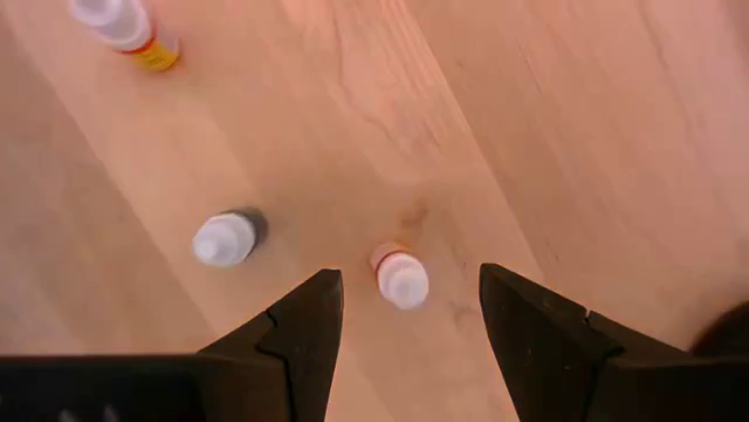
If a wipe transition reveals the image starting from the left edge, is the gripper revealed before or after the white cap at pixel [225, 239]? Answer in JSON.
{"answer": "after"}
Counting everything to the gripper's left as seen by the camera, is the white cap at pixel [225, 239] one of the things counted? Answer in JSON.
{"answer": "yes"}
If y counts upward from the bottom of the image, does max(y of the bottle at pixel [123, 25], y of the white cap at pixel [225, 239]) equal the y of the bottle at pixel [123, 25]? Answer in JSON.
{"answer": "yes"}
